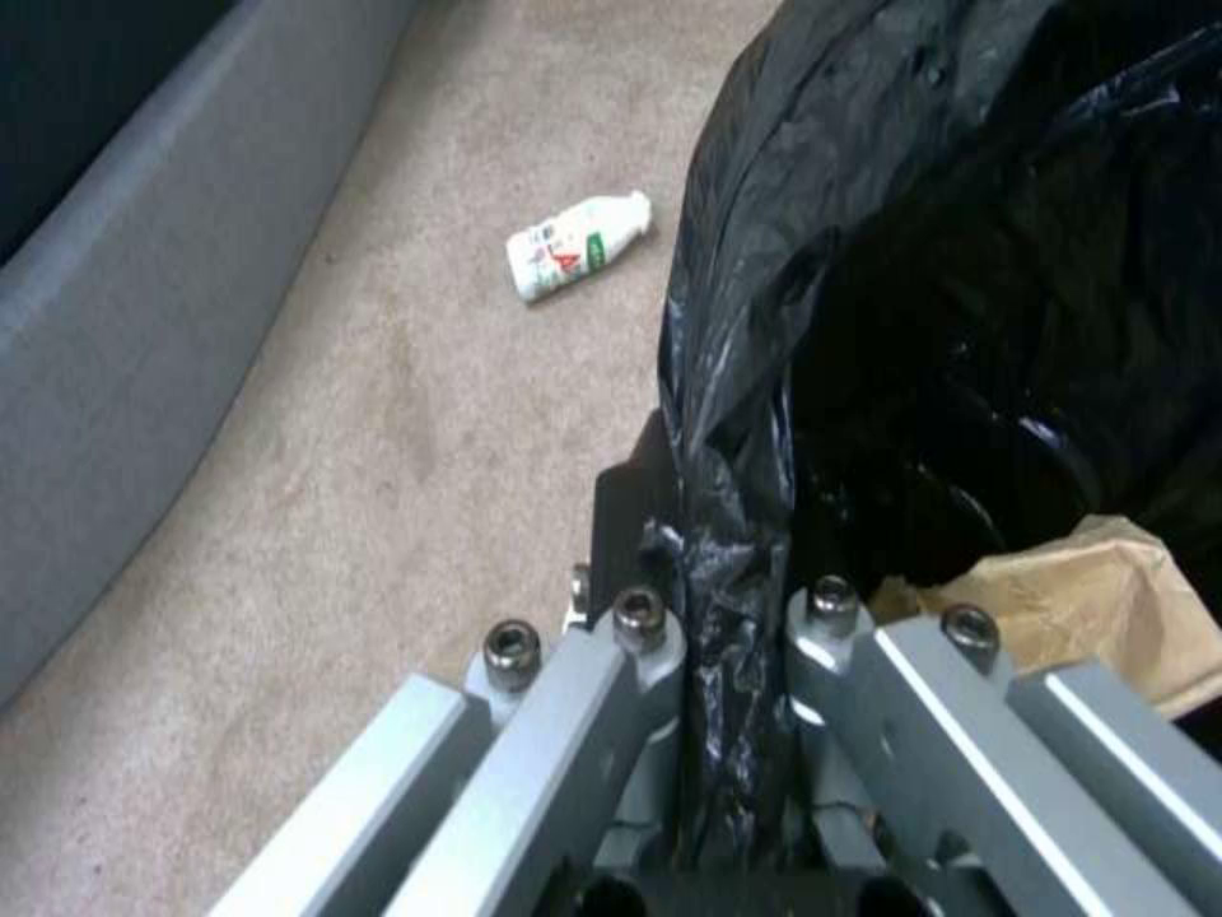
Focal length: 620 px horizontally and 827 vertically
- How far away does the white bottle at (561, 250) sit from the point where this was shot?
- 0.600 meters
